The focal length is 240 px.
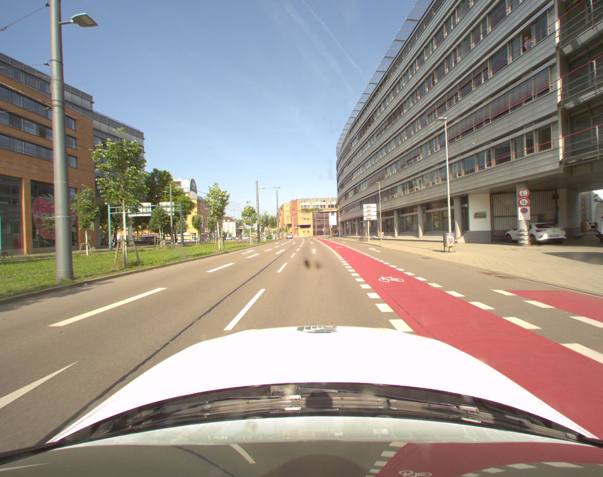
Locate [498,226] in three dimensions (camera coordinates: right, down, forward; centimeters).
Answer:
(1731, -101, 2055)

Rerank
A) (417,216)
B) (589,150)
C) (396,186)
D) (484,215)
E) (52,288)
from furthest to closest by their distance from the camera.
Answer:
(396,186)
(417,216)
(484,215)
(589,150)
(52,288)

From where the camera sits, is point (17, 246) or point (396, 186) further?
point (17, 246)

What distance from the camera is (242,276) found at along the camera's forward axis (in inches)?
351

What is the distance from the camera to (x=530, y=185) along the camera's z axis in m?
17.3

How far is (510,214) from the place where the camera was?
66.5 ft

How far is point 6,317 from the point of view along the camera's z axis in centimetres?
487

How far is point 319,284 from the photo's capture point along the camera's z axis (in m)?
7.23

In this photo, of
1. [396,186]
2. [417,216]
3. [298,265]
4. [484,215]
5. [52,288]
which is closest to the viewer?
[52,288]

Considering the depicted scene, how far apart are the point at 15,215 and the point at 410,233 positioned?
173 feet

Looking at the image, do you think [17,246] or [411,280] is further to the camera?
[17,246]

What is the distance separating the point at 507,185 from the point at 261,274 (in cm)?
2295

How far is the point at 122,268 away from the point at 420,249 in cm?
1794

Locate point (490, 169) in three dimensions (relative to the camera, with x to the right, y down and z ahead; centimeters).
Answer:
(1410, -508, 1739)

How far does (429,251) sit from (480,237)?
8.51m

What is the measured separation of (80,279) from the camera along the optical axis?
8472 mm

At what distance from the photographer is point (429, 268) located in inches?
382

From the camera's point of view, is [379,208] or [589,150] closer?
[589,150]

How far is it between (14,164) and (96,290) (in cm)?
4409

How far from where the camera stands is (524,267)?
8.80m

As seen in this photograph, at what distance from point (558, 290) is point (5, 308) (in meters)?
12.4

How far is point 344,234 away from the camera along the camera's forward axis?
63.5m

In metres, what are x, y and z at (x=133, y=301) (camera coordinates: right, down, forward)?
(-3.81, 1.40, 5.79)
